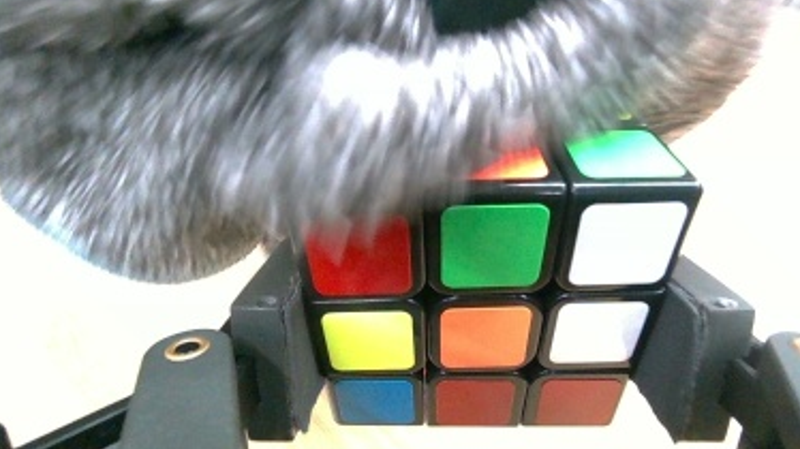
Before I do anything, I need to know how wide the colour cube located at (484,304) is. Answer in a sentence.
From the image, the width of the colour cube located at (484,304) is estimated at 2.4 in.

At what distance from the camera does the colour cube located at (484,304) appear? Answer in a sentence.
From where the picture was taken, the colour cube located at (484,304) is about 3.1 in away.

What's the depth of the grey fuzzy cloth in this frame? Answer in a sentence.
The grey fuzzy cloth is at a depth of 3.0 in.

